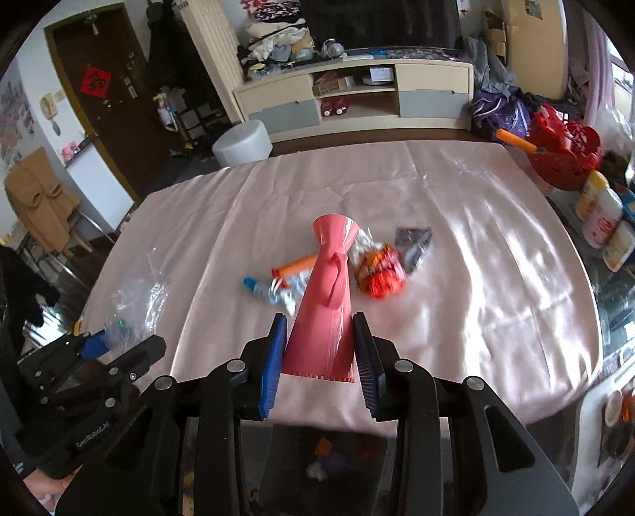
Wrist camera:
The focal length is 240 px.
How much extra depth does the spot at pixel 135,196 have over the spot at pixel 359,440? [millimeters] 1296
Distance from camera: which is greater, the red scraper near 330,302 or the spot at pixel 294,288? spot at pixel 294,288
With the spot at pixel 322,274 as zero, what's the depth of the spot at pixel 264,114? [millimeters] 1221
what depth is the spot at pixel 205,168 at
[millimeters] 1593
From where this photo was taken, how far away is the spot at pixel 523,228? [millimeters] 274
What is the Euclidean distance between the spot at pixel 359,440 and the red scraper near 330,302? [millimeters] 178
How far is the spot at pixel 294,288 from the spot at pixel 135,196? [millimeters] 1917
